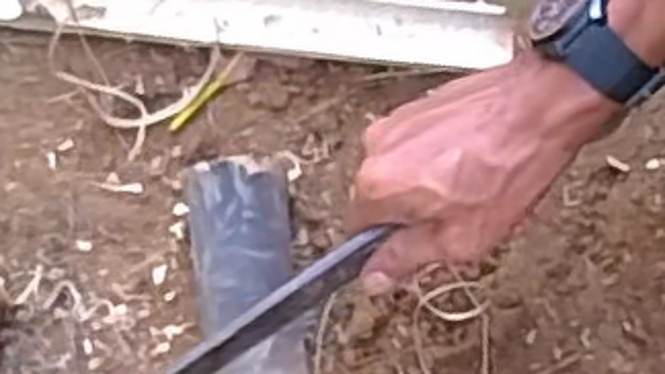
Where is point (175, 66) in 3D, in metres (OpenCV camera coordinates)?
(-0.085, -0.065, 0.635)

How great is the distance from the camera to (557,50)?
0.45m

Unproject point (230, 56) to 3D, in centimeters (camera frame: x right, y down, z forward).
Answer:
(-5.5, -7.1, 63.1)

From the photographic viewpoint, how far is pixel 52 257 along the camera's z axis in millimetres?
619

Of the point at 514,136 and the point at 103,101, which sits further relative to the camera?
the point at 103,101

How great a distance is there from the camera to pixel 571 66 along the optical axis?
445 mm

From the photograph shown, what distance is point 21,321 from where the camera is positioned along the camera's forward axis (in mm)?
612

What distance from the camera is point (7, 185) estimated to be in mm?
632

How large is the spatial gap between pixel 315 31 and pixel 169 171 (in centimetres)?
10.8

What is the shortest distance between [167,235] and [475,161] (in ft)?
0.69

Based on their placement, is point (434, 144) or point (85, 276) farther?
point (85, 276)

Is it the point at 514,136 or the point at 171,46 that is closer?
the point at 514,136

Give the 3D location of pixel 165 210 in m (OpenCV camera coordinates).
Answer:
(-0.088, 0.012, 0.619)

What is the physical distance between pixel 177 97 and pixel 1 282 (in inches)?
5.25

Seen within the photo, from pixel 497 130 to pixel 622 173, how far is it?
0.17 meters

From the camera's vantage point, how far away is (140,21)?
0.64 metres

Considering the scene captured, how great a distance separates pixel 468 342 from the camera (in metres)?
0.59

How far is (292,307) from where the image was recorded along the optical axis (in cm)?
51.7

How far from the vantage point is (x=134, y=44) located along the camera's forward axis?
637mm

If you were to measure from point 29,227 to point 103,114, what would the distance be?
2.82 inches

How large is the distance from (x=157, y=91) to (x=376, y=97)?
119 mm
